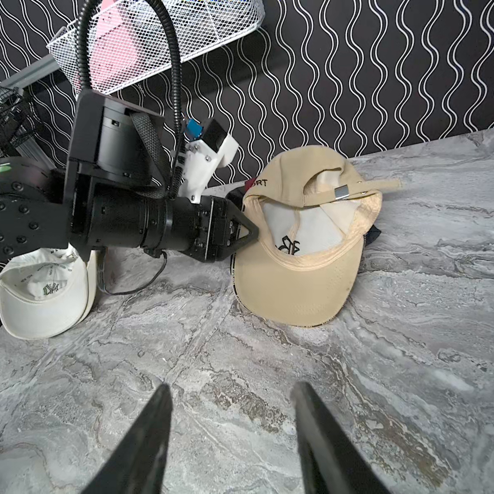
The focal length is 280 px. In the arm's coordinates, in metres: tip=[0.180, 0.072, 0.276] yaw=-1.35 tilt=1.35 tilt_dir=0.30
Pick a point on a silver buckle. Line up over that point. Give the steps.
Silver buckle: pixel (342, 193)
Spot straight below the gripper: below the picture
Offset right in the picture ≈ 0.112 m
Offset up in the picture ≈ 0.334 m
Picture right, in the arm's axes = (cos(yaw), sin(yaw)) = (cos(-1.35), sin(-1.35)) = (0.219, -0.976)
Picture up, in the arm's axes = (-sin(yaw), cos(yaw)) = (0.976, 0.219)
Move = offset right × picture right + offset up × picture up = 0.112 × (0.219, -0.976) + 0.334 × (0.976, 0.219) = (0.351, -0.036) m
Goal = tip + move = (0.180, 0.072) + (0.351, -0.036) = (0.531, 0.036) m
Length of the move = √(0.351² + (-0.036)²) = 0.353 m
Lined up before the move (within 0.02 m)? 0.353 ≥ 0.02, so no
